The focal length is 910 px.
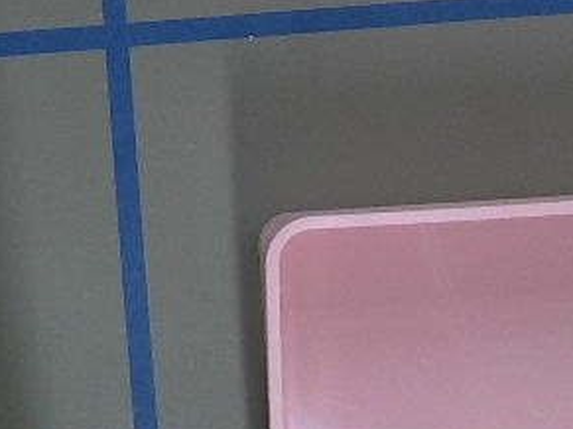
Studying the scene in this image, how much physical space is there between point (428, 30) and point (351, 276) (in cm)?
11.0

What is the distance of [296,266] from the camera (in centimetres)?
39.0

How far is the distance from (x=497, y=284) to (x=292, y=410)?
102mm

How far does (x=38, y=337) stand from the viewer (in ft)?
1.249

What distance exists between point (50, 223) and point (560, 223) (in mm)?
216

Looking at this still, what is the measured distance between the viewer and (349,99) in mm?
390

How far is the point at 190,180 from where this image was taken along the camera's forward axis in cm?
38.3

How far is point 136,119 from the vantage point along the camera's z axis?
37.8 centimetres

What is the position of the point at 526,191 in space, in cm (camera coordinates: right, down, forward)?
(10.2, -1.0, 40.4)

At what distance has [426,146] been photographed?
396mm

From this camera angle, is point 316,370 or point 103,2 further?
point 316,370

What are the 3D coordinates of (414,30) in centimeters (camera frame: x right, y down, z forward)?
(5.4, -7.8, 39.1)

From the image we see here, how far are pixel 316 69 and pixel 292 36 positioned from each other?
0.68 inches

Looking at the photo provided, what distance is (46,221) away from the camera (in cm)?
37.6

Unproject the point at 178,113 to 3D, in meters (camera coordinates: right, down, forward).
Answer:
(-0.045, -0.043, 0.380)

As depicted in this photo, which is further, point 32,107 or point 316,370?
point 316,370

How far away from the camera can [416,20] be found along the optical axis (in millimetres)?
390

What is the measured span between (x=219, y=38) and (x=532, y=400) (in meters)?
0.204

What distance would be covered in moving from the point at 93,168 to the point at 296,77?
94 millimetres

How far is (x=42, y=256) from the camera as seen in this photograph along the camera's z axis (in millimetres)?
378
